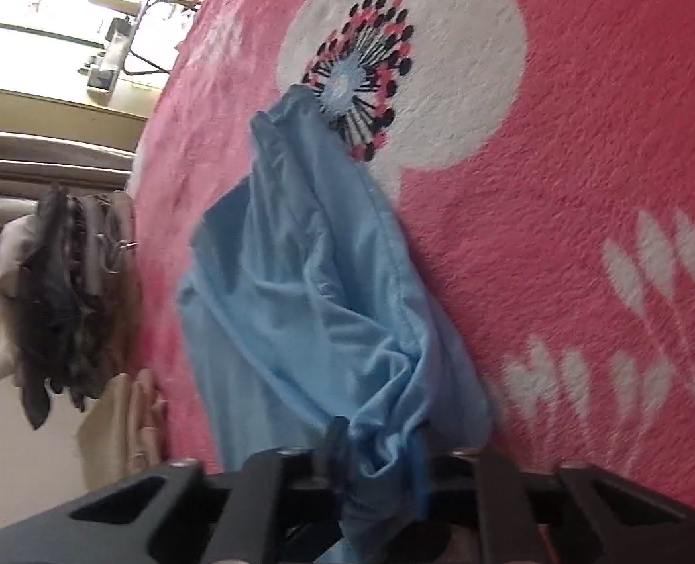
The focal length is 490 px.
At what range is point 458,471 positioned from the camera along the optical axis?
9.1cm

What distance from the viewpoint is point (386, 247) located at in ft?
0.65

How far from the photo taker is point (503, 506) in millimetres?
70

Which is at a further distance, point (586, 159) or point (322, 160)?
point (322, 160)

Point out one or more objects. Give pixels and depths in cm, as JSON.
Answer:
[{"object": "blue garment", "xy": [299, 303], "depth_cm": 21.6}]

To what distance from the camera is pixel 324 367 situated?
0.640 ft

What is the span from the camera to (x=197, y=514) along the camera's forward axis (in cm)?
7.5

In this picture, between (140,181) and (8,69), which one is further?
(8,69)

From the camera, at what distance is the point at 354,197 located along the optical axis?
224 mm

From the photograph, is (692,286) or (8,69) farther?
(8,69)

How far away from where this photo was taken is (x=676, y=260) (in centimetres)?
11.8

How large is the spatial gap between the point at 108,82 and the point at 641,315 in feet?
7.60

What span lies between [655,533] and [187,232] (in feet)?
1.61

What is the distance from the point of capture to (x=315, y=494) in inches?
3.32

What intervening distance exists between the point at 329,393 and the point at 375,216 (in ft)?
0.26

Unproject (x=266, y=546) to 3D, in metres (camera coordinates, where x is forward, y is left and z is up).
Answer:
(0.062, 0.012, -0.037)

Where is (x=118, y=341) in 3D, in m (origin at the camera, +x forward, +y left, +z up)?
(0.599, 0.303, -0.074)

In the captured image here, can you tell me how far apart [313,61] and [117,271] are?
0.43 metres
